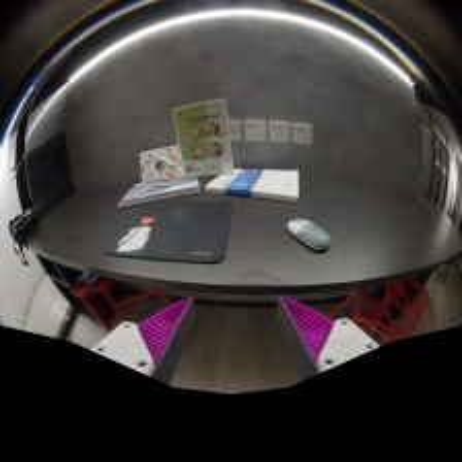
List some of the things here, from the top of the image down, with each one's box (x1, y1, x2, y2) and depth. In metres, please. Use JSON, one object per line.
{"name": "green menu sign", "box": [173, 99, 233, 177], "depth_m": 0.611}
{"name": "white wall socket", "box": [243, 120, 266, 140], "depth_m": 0.659}
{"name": "white wall socket", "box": [229, 120, 241, 140], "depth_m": 0.657}
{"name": "white wall socket", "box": [268, 122, 291, 142], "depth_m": 0.653}
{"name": "white wall socket", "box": [293, 124, 314, 144], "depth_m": 0.642}
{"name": "white patterned card", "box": [140, 144, 184, 184], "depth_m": 0.731}
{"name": "white and blue book", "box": [204, 169, 299, 202], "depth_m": 0.572}
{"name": "gray book", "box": [118, 177, 200, 208], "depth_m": 0.633}
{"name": "black mouse pad", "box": [105, 202, 233, 262], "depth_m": 0.397}
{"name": "computer mouse", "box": [287, 219, 332, 252], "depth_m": 0.345}
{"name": "red metal chair", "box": [74, 278, 173, 332], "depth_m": 0.542}

